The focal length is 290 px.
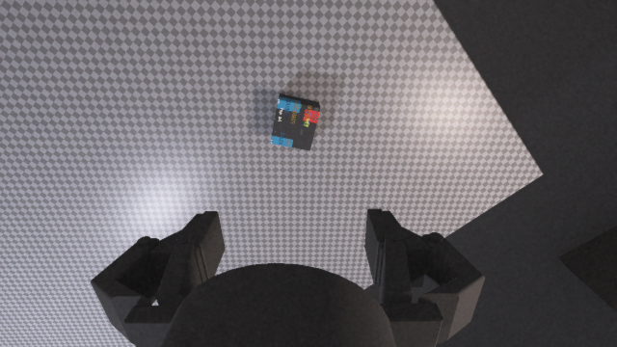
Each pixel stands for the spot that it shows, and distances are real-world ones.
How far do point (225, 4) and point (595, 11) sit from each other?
4.573ft

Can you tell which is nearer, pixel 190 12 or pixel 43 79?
pixel 190 12

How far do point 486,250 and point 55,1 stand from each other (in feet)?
6.126

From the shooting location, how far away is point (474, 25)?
105.2 centimetres

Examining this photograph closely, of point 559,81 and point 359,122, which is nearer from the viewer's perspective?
point 359,122

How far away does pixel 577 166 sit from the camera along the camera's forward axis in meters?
1.341

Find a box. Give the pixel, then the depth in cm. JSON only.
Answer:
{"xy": [295, 121], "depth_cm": 37.5}

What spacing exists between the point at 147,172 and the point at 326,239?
1.015 feet

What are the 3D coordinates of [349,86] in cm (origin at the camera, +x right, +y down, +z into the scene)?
(5.5, -11.8, 38.9)

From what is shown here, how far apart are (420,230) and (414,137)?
0.180 m

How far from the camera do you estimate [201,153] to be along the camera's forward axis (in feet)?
1.400

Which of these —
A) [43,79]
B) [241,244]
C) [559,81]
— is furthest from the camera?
[559,81]

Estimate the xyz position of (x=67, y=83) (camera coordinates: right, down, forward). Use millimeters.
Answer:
(-315, -117, 375)

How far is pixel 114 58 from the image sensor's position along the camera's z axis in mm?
363

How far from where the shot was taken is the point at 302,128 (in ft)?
1.245

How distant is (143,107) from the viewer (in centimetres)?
39.3

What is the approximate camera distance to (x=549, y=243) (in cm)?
155.8

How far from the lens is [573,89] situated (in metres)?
1.173
